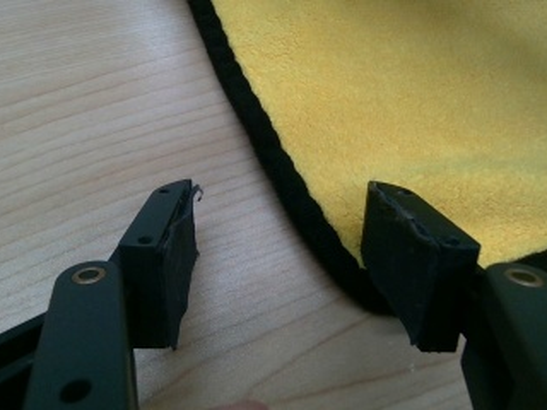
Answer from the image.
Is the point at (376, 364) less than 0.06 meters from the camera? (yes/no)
No
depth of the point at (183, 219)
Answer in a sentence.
In camera coordinates, the point at (183, 219) has a depth of 0.081 meters.
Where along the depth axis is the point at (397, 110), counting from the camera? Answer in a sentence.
The distance between the camera and the point at (397, 110) comes out to 0.146 meters.
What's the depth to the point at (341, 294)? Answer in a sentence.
Looking through the camera, the point at (341, 294) is about 0.107 meters away.
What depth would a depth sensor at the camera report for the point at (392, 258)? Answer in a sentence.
Seen from the camera, the point at (392, 258) lies at a depth of 0.083 meters.
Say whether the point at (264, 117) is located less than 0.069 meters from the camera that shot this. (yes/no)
No
